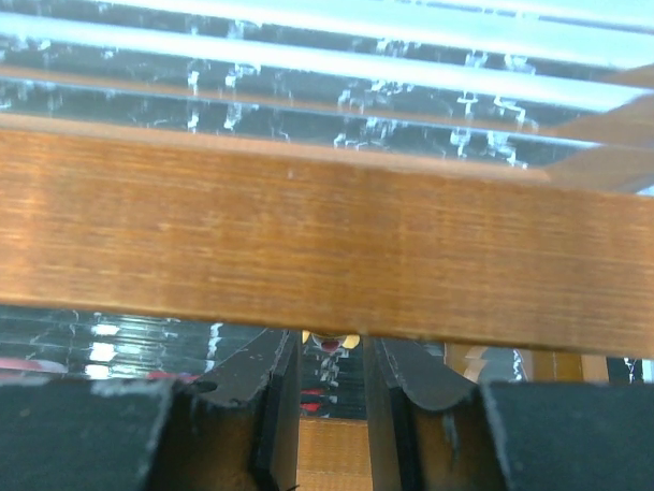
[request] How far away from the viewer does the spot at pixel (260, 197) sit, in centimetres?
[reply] 4.8 cm
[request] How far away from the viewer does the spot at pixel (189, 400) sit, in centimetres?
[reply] 4.0 cm
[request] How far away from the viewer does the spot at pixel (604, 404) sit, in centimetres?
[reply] 3.2 cm
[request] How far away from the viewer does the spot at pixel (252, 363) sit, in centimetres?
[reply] 8.9 cm
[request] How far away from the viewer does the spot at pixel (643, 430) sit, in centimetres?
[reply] 3.1 cm
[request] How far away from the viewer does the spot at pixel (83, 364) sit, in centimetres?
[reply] 31.4 cm
